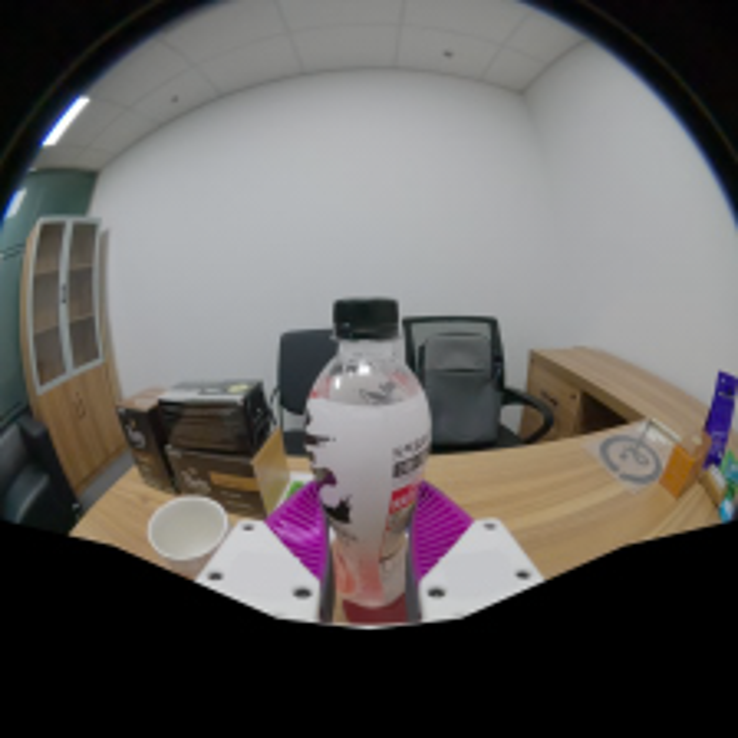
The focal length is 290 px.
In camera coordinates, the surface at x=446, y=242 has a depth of 1.38 metres.
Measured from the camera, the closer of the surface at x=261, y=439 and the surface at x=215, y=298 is the surface at x=261, y=439.
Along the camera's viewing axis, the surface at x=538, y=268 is 1.40 metres out.
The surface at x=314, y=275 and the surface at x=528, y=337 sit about 1.27 metres from each other.
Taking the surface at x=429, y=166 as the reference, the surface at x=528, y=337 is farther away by 0.25 metres.
